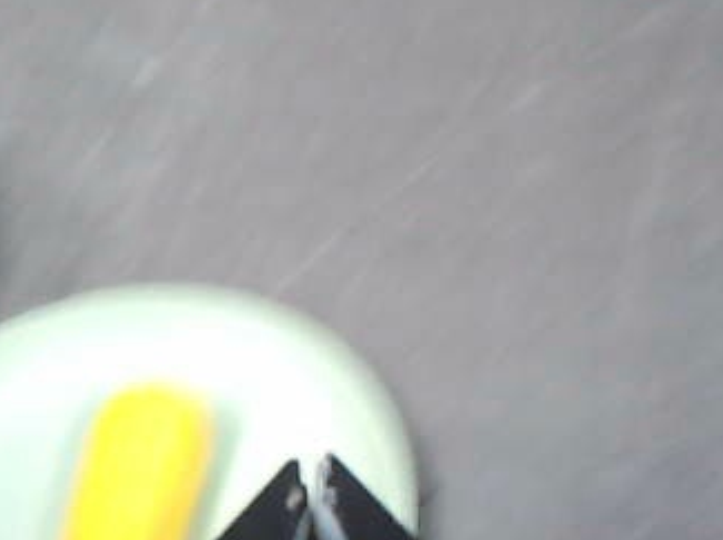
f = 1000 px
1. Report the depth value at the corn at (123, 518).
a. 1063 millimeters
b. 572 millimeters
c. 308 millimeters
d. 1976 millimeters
c. 308 millimeters
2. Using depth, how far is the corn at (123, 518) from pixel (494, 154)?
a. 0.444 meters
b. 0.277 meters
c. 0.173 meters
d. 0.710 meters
b. 0.277 meters
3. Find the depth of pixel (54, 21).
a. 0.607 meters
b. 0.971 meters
a. 0.607 meters
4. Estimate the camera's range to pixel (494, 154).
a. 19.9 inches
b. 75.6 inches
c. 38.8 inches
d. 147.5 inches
a. 19.9 inches
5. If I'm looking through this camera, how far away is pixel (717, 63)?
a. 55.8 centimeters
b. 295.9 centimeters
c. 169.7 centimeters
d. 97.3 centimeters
a. 55.8 centimeters
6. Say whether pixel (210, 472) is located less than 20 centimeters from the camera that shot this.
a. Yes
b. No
b. No
